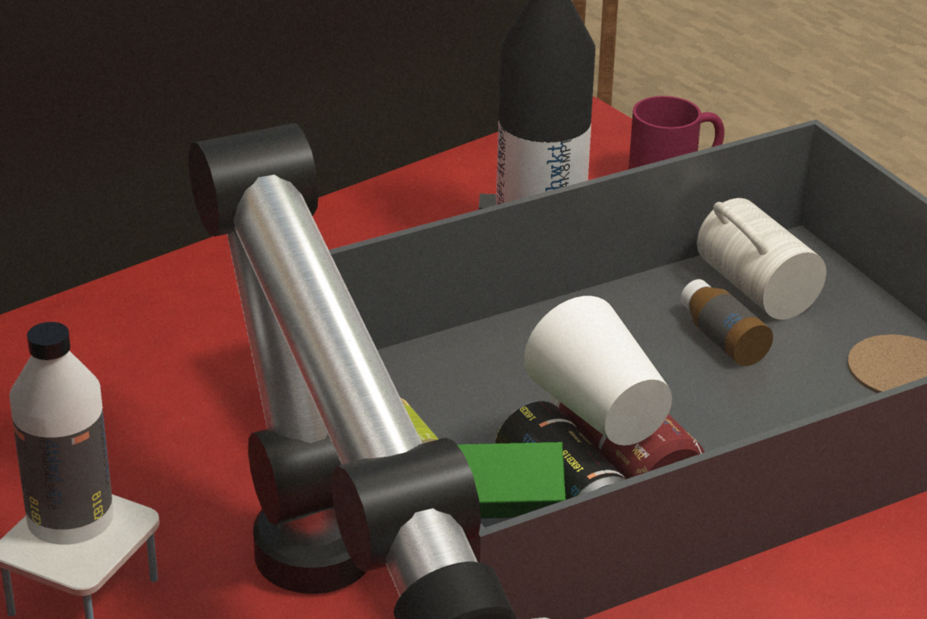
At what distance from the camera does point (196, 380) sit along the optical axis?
1.80m

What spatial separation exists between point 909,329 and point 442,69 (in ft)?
2.17

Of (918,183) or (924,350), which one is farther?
(918,183)

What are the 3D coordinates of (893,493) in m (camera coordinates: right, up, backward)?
(0.358, -0.153, -1.661)

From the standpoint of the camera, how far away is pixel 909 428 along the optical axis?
5.335ft

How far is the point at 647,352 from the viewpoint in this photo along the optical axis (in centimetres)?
183.8

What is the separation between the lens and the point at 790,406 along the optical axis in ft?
5.82

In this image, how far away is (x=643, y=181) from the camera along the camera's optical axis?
1.89 m

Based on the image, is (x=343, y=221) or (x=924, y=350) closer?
(x=924, y=350)

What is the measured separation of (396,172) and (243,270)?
61.8 cm

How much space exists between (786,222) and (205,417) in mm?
641

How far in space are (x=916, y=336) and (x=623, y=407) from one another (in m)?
0.43

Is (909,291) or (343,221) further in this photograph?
(343,221)

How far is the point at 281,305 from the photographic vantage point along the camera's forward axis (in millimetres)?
1433

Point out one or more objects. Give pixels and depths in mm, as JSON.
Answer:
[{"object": "mug", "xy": [761, 258], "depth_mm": 1861}]

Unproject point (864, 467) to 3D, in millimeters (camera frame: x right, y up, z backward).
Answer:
(327, -128, -1623)

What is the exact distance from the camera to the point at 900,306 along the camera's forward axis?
190.8 cm

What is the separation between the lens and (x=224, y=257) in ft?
6.45
